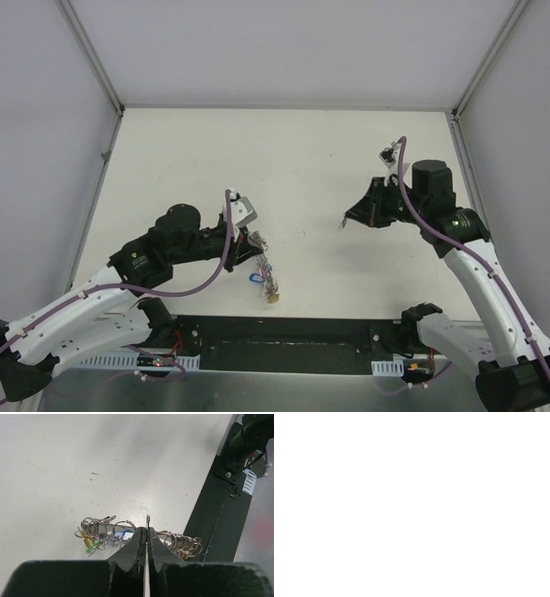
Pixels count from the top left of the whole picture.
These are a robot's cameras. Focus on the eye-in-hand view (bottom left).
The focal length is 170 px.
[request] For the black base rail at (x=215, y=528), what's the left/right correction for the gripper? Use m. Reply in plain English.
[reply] Taken left-right from the claw, the black base rail at (x=215, y=528) is located 0.155 meters right.
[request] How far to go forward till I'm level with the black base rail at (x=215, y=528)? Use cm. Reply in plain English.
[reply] The forward distance from the fingertips along the tool axis to the black base rail at (x=215, y=528) is 13.9 centimeters.
